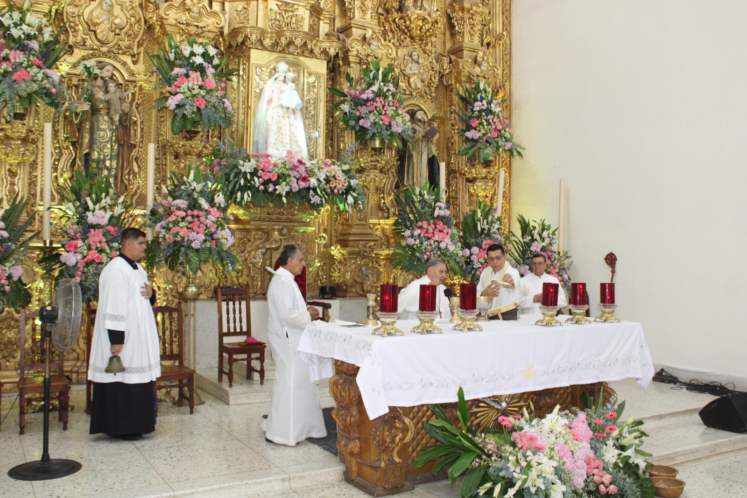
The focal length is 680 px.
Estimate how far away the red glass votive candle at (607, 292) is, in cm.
575.8
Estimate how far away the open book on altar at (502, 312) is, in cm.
594.9
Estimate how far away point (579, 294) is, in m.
5.68
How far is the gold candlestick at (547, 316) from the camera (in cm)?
544.5
